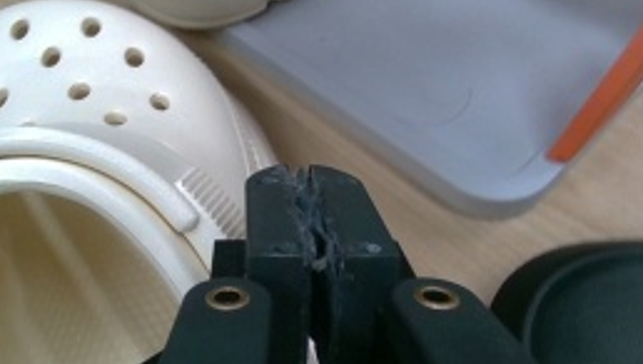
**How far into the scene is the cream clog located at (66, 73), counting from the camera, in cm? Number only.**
15.8

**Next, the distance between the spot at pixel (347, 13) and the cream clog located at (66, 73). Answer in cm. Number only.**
13.1

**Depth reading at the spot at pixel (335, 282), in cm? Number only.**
7.8

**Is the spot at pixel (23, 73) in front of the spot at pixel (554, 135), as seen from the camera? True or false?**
True.

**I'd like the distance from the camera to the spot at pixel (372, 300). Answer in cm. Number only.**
7.9

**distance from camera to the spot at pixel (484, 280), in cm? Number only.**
18.5

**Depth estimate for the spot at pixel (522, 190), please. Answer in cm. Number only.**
18.9

